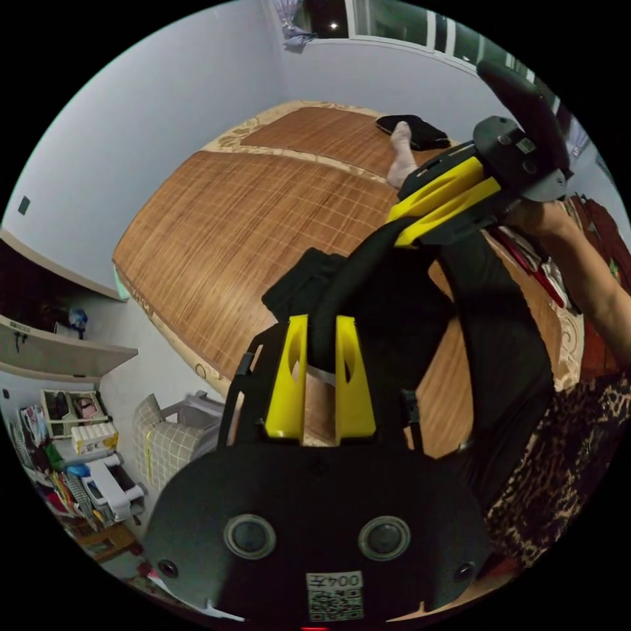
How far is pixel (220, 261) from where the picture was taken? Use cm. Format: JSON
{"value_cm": 58.1}
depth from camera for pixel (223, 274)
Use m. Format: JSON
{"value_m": 0.568}
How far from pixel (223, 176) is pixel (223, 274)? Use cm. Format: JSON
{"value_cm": 60.4}
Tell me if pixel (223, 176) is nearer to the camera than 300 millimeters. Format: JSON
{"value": false}
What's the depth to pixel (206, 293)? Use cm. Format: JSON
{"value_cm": 55.7}
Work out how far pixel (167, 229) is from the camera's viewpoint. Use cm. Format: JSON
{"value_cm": 65.0}
